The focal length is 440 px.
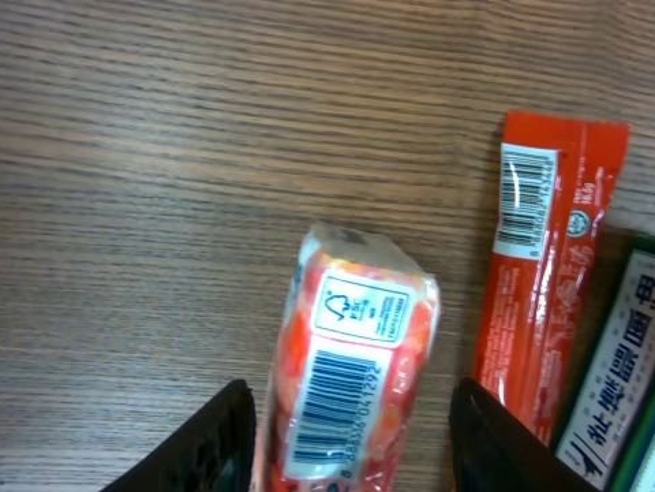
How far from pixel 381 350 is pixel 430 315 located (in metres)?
0.012

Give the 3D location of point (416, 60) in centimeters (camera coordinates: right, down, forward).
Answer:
(2.6, -5.3, 12.6)

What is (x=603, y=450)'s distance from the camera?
0.125 meters

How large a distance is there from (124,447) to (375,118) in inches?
5.19

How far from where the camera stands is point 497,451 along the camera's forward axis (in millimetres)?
65

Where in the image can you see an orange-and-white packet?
(355, 328)

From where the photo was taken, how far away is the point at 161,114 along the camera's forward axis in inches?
5.08

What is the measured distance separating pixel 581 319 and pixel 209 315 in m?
0.120

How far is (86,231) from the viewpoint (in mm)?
135

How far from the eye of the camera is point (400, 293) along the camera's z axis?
0.083 meters

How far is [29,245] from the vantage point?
5.35 inches

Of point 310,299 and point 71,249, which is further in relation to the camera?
point 71,249

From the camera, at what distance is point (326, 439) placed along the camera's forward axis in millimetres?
88

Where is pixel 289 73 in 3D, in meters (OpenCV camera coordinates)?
(-0.010, -0.049, 0.127)

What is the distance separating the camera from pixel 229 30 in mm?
125

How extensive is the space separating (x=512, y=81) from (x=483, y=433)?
0.101m

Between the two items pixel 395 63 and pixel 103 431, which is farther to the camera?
pixel 103 431

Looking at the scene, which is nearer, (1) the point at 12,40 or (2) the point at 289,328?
(2) the point at 289,328
